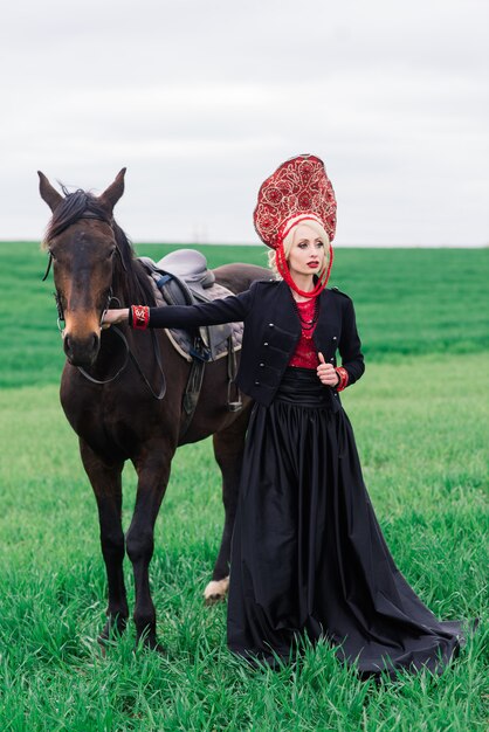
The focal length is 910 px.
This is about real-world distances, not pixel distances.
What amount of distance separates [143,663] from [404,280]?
27.7 m

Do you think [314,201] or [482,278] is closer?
[314,201]

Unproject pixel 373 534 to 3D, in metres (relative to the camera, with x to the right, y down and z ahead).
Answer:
(0.66, 0.86, 4.64)

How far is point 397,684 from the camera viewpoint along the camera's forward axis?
411 cm

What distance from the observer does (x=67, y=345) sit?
12.4 ft

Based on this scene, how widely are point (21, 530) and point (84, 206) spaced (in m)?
3.99

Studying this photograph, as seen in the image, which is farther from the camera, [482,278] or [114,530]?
[482,278]

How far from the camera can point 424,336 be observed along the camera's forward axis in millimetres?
20859

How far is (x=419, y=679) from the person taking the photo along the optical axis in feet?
13.6

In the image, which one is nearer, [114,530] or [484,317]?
[114,530]

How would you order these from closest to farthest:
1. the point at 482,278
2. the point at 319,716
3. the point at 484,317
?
the point at 319,716 → the point at 484,317 → the point at 482,278

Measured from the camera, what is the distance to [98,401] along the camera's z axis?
173 inches

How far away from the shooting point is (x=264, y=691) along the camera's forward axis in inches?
156

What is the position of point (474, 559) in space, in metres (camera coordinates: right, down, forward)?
(1.40, 1.18, 5.53)

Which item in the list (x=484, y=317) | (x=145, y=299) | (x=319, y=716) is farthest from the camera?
(x=484, y=317)

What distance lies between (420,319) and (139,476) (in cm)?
1978

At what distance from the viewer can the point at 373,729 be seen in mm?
3590

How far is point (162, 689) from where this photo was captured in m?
4.10

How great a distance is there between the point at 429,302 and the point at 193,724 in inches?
937

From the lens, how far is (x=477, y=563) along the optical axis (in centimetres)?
550

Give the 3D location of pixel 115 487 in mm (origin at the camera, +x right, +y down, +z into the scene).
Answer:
(-678, 635, 4758)

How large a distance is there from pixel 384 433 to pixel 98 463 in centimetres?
675

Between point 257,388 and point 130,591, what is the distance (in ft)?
6.19
